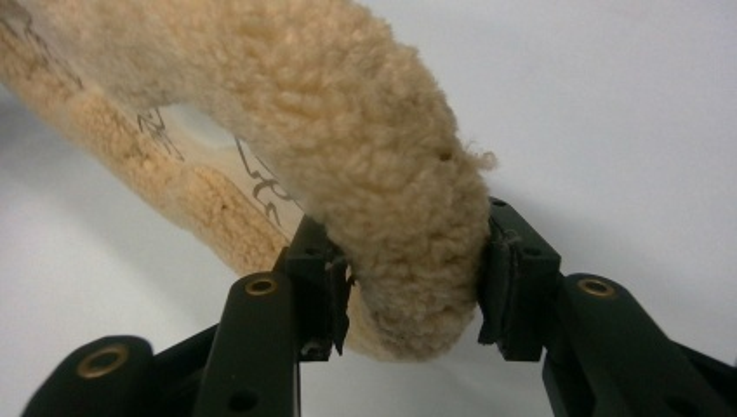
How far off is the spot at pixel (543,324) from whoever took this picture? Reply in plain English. The estimated depth of the spot at pixel (543,324) from the camera is 7.6 cm.
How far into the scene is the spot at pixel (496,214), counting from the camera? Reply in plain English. From where the picture was taken, the spot at pixel (496,214) is about 9.4 cm away.
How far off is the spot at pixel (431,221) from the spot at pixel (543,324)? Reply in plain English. Between the spot at pixel (543,324) and the spot at pixel (431,221), the distance is 3.1 cm.
